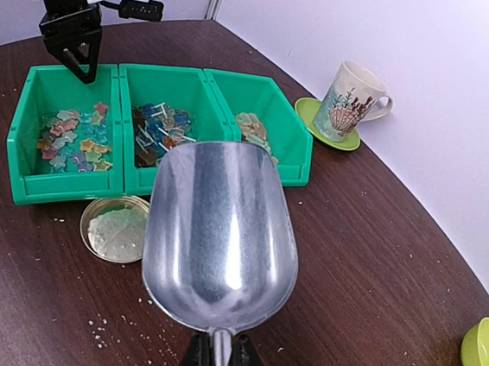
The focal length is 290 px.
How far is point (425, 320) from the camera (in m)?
0.334
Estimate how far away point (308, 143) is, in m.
0.375
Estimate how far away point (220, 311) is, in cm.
9.7
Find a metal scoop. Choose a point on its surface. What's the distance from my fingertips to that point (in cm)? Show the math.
Where the fingertips would meet: at (221, 346), depth: about 9.2 cm
Metal scoop: at (221, 261), depth: about 11.1 cm
Ahead = object depth - fingertip depth = 11.1 - 9.2 = 1.9 cm
Right of the fingertips: about 0.0 cm
Down from the fingertips: about -2.7 cm
Distance = sqrt(ahead^2 + right^2 + down^2) = sqrt(1.9^2 + 0.0^2 + (-2.7)^2) = 3.3 cm
